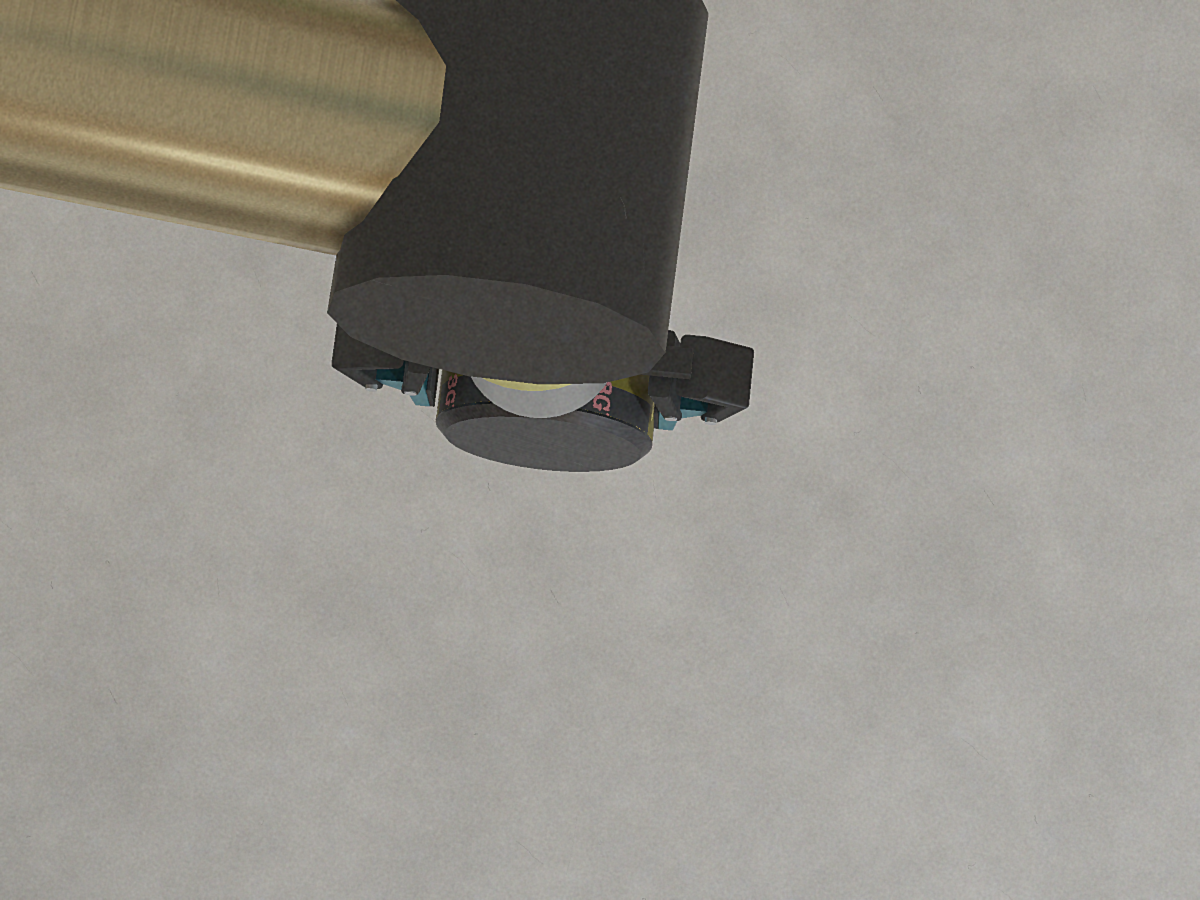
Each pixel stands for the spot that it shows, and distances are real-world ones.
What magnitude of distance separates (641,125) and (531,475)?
1.928 ft

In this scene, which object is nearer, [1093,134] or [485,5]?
[485,5]

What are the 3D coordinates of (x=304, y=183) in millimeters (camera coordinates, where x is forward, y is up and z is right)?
(793, 76, -84)

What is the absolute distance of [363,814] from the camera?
1337 mm

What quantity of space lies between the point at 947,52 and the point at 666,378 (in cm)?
47.8

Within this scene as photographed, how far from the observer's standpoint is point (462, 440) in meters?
1.091

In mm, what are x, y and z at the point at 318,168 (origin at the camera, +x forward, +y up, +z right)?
(791, 80, -80)

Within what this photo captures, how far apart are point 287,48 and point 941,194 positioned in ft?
2.237

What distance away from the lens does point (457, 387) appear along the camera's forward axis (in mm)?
1064

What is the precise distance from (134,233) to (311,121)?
648mm

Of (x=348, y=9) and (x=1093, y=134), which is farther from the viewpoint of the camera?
(x=1093, y=134)

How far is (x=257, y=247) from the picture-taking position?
141.2 centimetres

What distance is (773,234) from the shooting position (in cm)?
141.1

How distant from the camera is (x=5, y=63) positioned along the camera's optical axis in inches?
30.28

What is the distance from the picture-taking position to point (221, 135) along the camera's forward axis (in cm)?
78.3

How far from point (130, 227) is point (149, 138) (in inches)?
25.37

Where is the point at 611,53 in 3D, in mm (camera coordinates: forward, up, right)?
(800, 114, 3)

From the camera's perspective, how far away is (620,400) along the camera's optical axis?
1.057 m

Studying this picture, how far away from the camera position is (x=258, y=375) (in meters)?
1.395

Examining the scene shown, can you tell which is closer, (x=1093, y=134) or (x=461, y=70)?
(x=461, y=70)

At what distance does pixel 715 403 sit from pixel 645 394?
2.11 inches
